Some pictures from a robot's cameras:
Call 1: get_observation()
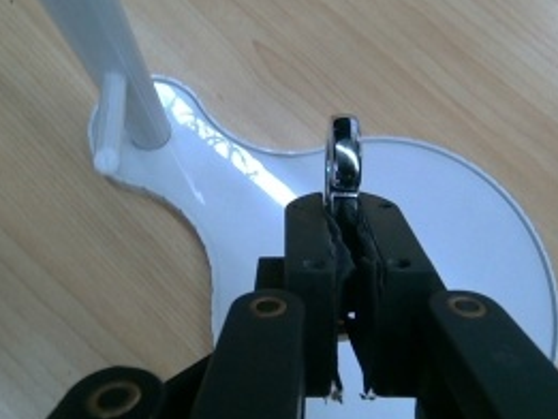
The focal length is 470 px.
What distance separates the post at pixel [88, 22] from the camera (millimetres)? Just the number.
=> 132
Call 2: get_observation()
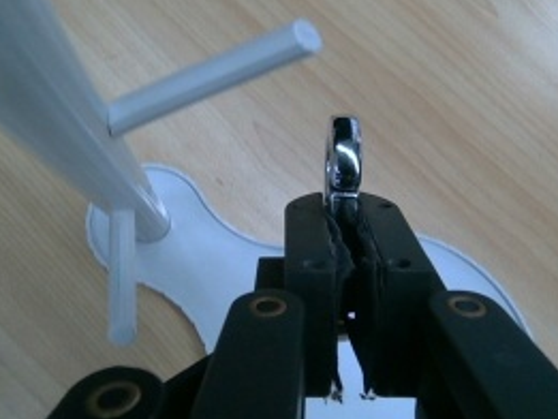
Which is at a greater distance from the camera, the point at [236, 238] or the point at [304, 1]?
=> point at [304, 1]
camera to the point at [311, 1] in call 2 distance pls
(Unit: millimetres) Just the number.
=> 277
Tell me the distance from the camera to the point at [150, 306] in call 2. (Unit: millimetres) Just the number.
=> 234
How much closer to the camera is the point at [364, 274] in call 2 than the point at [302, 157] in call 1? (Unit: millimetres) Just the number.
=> 147
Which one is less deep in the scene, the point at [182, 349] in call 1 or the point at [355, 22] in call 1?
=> point at [182, 349] in call 1
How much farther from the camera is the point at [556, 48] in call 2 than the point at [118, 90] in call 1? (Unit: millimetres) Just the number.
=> 138
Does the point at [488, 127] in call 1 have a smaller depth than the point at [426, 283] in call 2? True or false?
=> false
